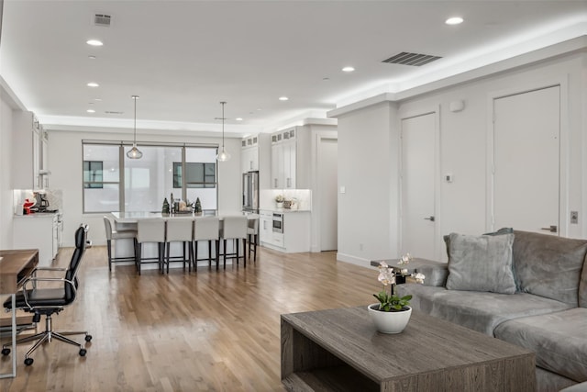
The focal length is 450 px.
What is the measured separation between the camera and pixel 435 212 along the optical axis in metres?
6.40

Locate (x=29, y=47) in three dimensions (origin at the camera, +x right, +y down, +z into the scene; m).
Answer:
(-3.03, -1.70, 5.22)

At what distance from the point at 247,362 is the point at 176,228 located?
419 centimetres

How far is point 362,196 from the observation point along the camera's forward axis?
25.7ft

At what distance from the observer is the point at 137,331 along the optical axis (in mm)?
4273

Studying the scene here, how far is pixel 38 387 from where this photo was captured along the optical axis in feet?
10.0

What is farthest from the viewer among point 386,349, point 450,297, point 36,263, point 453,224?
point 453,224

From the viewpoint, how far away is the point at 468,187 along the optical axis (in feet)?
19.1

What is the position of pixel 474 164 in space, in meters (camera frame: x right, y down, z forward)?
(2.29, -0.39, 5.74)

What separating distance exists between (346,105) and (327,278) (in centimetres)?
332

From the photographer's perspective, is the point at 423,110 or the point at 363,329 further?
the point at 423,110

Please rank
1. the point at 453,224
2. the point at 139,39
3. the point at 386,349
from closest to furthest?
1. the point at 386,349
2. the point at 139,39
3. the point at 453,224

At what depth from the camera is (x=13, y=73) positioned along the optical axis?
6.39 m

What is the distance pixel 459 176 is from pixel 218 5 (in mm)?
3709

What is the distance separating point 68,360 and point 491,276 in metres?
3.42

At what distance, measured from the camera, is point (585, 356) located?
243 cm

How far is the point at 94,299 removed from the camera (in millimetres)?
5531

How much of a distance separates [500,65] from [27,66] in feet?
19.5

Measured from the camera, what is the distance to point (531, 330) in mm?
2807

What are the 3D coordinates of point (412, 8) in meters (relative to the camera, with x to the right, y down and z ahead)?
(1.09, -1.71, 4.16)

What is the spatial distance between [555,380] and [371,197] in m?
5.07

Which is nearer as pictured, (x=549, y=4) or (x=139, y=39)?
(x=549, y=4)

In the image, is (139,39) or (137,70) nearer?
(139,39)
